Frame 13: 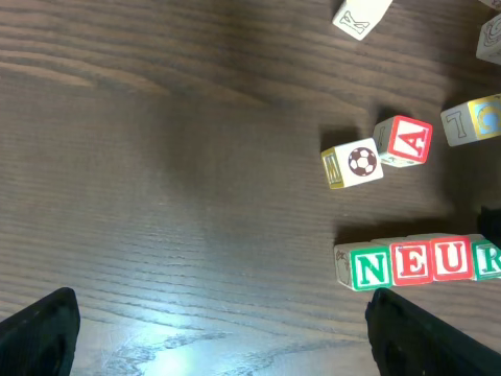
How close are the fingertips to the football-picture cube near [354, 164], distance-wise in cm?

18.1 centimetres

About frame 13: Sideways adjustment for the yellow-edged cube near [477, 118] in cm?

19.0 centimetres right

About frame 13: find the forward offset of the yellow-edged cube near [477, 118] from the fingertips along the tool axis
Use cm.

17.5 centimetres

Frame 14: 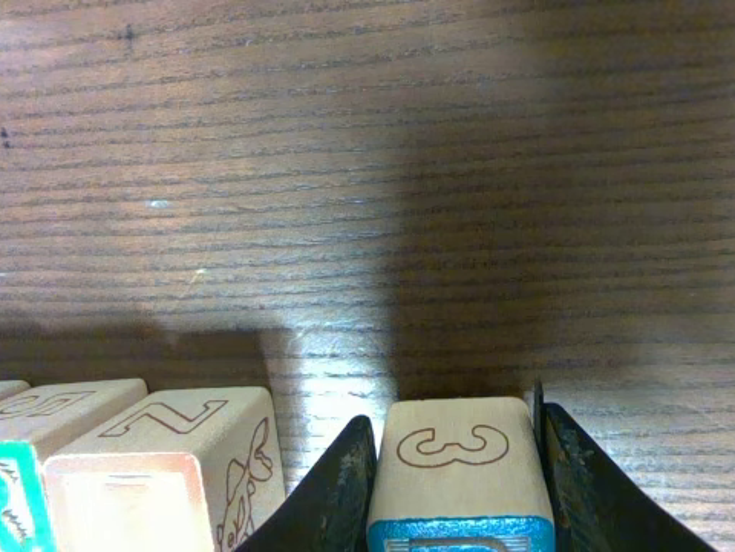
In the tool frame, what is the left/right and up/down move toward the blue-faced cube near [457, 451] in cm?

0.3 centimetres right, then 0.8 centimetres up

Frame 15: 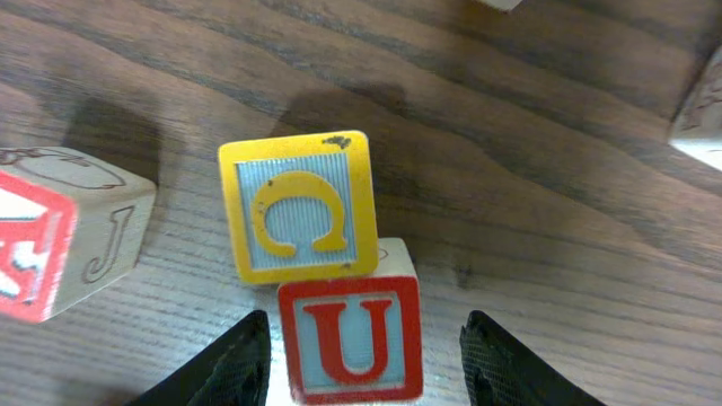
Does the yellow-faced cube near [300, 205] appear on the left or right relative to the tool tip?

Left

